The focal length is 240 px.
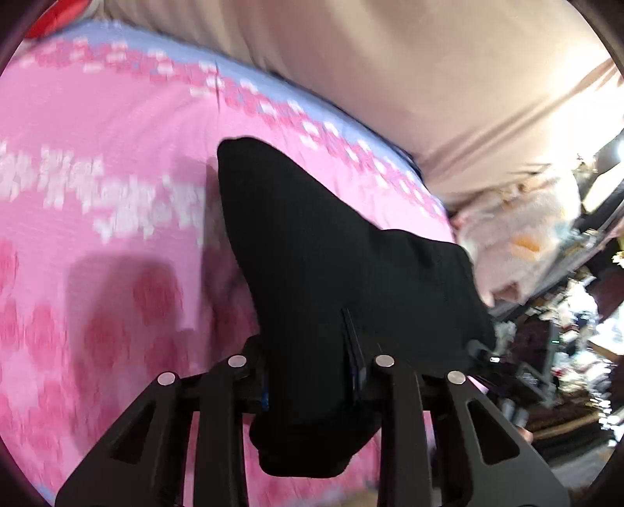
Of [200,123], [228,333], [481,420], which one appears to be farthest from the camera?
[200,123]

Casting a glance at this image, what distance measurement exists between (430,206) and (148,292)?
2.393ft

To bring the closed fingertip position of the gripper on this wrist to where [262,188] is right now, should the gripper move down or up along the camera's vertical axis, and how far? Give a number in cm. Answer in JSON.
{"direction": "up", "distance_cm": 8.1}

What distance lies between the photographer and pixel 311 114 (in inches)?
17.26

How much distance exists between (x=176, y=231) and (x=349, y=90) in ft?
1.473

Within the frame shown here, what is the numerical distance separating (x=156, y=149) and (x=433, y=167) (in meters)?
0.701

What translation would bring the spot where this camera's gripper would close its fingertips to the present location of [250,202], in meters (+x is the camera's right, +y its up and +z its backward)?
(-0.041, 0.070, -0.027)

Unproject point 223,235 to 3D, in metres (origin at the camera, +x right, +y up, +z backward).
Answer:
(-0.076, 0.016, -0.199)

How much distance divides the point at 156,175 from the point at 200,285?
11.1 centimetres

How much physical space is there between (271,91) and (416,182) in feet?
1.615

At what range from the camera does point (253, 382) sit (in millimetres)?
70

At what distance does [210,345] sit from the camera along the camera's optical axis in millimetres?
151

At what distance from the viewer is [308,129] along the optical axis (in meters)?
0.398

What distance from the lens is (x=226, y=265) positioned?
0.620 ft

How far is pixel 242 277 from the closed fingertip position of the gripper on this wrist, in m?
0.086

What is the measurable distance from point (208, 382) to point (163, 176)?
19.2 centimetres

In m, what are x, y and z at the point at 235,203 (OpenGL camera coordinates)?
(-0.054, 0.036, -0.162)

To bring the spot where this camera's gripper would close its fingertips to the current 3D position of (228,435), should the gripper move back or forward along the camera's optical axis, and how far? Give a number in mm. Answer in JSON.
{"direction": "back", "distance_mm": 86}

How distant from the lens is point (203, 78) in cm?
28.2

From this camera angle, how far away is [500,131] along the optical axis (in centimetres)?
44.6

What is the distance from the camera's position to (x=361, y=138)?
20.94 inches

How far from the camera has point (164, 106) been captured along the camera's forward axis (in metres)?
0.213

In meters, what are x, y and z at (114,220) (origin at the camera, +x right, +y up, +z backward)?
(-0.152, 0.027, -0.139)

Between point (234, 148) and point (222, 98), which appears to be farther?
point (222, 98)

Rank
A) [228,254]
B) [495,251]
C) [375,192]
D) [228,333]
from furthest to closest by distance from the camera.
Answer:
1. [495,251]
2. [375,192]
3. [228,254]
4. [228,333]

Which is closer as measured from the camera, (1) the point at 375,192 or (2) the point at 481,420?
(2) the point at 481,420

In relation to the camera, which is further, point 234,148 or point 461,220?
point 461,220
